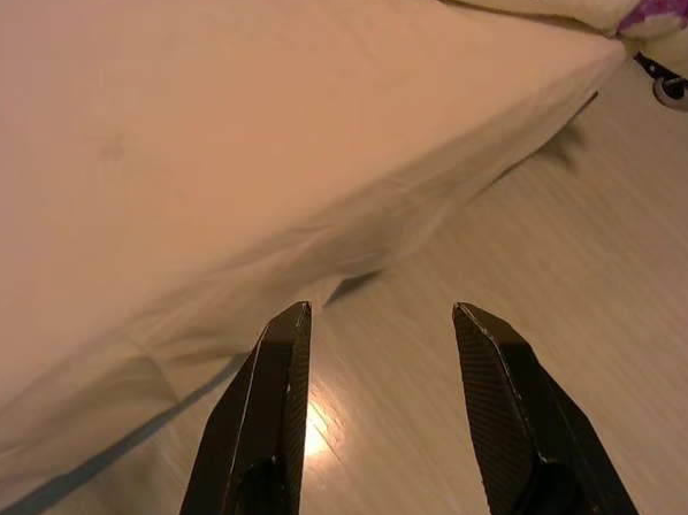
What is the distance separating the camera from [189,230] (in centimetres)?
40.1

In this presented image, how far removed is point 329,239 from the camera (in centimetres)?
48.1

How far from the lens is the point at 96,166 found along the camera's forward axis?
0.402m

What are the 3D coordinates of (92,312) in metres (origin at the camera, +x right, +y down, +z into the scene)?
(-0.192, 0.042, 0.356)

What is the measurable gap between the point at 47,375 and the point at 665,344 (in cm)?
114.5

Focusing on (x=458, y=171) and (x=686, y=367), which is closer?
(x=458, y=171)

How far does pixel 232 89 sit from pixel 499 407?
0.463m

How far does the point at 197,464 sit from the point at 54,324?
339mm

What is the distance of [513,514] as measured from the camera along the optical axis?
0.248ft

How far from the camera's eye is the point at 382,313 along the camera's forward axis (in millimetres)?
893

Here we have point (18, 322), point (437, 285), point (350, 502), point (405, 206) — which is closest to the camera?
point (18, 322)

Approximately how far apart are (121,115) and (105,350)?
0.705 feet

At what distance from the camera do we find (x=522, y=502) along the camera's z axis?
73 mm

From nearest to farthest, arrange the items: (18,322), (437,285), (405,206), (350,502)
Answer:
(18,322), (405,206), (350,502), (437,285)

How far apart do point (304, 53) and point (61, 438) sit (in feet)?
1.484

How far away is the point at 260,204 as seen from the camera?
0.431 m

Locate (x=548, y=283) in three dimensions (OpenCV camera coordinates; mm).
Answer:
(445, 56, 1008)

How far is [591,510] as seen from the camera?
6.3 cm

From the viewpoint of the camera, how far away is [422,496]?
0.793 meters

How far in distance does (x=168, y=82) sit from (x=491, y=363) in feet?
1.521

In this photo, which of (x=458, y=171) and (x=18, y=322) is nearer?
(x=18, y=322)

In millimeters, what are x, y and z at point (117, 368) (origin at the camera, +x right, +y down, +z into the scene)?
(-181, 89, 375)

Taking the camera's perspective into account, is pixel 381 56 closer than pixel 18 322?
No
